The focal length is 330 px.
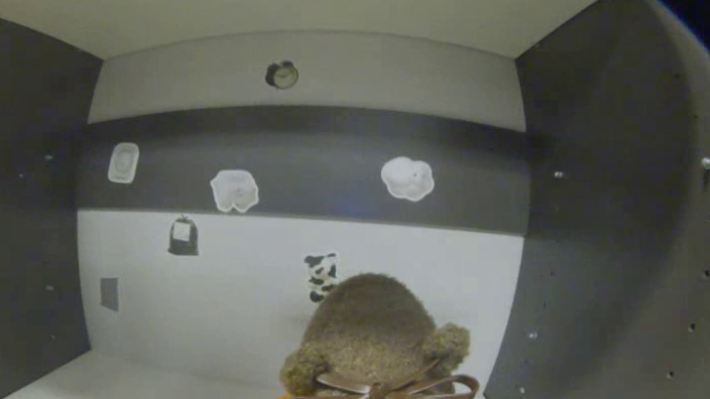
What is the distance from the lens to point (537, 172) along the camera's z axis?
0.954 feet

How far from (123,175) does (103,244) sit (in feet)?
0.302

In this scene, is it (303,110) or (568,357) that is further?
(303,110)

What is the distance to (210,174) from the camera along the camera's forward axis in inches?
11.34

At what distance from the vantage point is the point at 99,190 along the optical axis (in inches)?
10.94

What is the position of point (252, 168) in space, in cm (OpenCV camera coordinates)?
(-9.4, -3.5, 29.1)

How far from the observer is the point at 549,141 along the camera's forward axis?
26.7 cm

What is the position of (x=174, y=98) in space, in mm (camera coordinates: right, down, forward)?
(-178, -130, 288)

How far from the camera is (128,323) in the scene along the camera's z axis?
10.89 inches

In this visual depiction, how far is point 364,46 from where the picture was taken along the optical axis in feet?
0.992

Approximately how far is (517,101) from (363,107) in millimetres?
173

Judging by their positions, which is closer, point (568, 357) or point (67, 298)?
point (568, 357)

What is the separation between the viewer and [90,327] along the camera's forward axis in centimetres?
27.1

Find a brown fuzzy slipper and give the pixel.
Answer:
(373, 364)

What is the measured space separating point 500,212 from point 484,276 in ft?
0.245

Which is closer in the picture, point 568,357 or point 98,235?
point 568,357

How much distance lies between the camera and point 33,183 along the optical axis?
8.17 inches

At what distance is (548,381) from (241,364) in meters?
0.306
